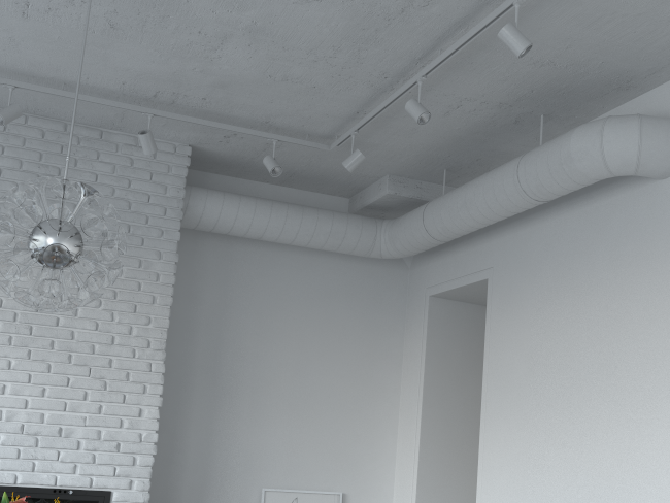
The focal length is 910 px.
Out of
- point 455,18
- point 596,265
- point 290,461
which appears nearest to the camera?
point 455,18

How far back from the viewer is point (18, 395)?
5841 millimetres

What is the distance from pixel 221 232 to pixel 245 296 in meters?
0.61

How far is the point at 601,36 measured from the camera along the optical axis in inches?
170

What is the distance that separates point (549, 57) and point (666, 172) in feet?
2.73

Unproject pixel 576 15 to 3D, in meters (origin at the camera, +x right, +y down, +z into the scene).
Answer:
(1.10, -1.07, 4.15)

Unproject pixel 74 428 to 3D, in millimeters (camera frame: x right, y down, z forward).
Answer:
(-1657, 1131, 5915)

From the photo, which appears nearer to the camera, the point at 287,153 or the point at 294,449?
the point at 287,153

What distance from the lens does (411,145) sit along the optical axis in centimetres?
609

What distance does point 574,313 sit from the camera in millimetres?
5202

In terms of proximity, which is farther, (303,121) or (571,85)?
(303,121)

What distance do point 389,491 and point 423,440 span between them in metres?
0.58

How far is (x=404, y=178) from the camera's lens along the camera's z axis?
22.3ft

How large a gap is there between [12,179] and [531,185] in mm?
3317

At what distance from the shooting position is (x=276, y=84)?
17.3 feet

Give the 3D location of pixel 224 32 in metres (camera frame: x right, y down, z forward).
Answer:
(-0.55, -1.10, 4.69)

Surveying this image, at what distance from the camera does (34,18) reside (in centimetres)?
474

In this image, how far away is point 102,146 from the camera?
6.28 m

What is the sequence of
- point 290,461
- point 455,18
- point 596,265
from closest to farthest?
point 455,18 < point 596,265 < point 290,461

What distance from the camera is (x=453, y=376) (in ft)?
23.3

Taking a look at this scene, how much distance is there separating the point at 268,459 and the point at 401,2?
3900 millimetres

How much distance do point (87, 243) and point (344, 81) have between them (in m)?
1.91

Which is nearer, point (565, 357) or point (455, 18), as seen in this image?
point (455, 18)
